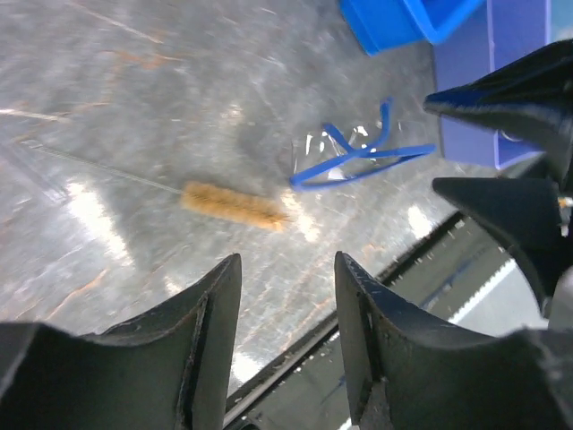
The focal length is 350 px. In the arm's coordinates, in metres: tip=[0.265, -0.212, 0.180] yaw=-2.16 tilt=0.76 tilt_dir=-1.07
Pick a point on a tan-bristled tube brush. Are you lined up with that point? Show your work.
Tan-bristled tube brush: pixel (211, 201)
Going straight down, the gripper lands at: (213, 201)
Offset right in the image ≈ -0.001 m
Offset up in the image ≈ 0.000 m
Image right, in the arm's axes = (cos(yaw), sin(yaw)) = (cos(-2.16), sin(-2.16)) = (-0.556, -0.831)
Image up, in the arm's axes = (-sin(yaw), cos(yaw)) = (0.831, -0.556)
Move = offset right × image right + offset up × image up = -0.001 × (-0.556, -0.831) + 0.000 × (0.831, -0.556) = (0.001, 0.001) m
New position = tip + move = (0.265, -0.212) + (0.001, 0.001) = (0.266, -0.211) m
Distance to move = √(0.001² + 0.001²) = 0.001 m
Lined up (within 0.02 m)? 0.001 < 0.02, so yes
